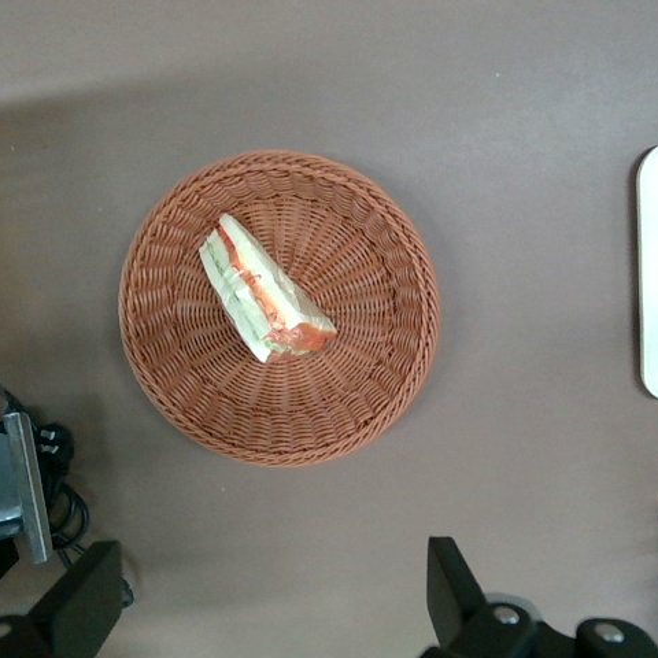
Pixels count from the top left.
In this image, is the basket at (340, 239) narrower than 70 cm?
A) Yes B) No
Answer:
A
